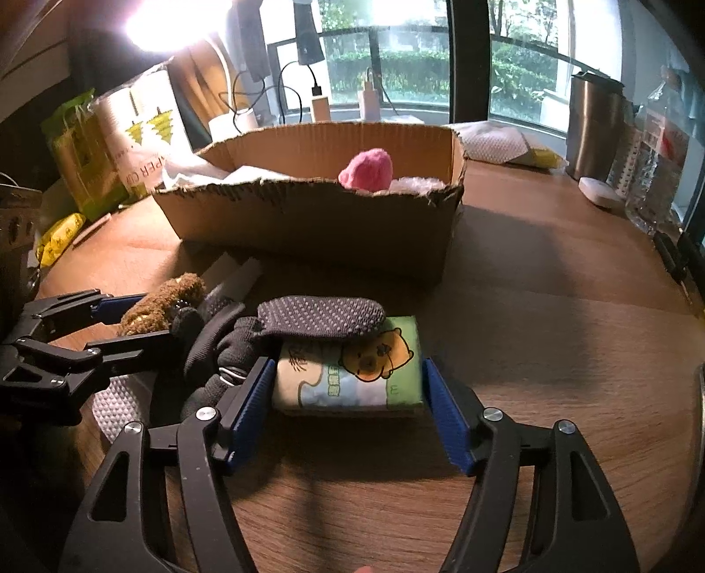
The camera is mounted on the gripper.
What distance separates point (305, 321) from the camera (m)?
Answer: 0.12
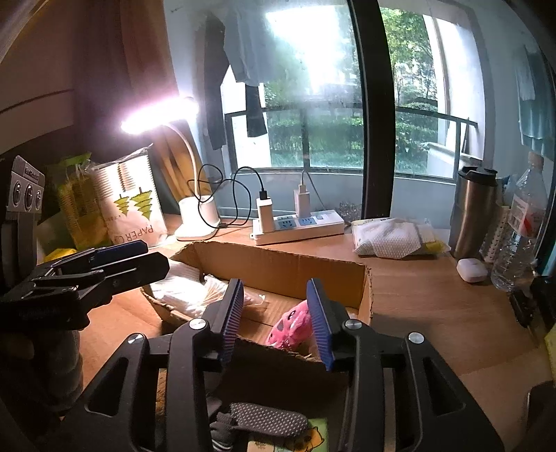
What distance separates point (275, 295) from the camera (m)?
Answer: 0.29
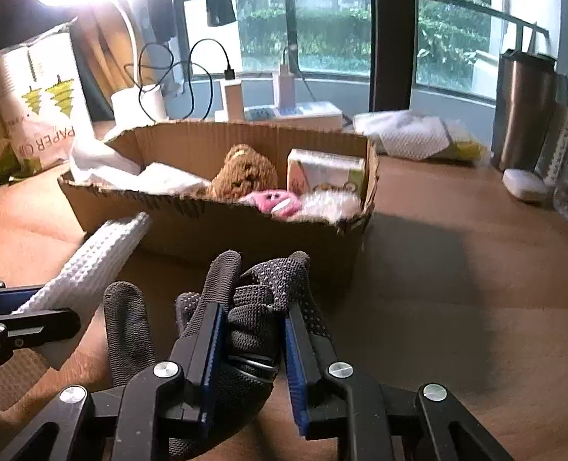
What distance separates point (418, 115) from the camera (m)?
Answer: 0.39
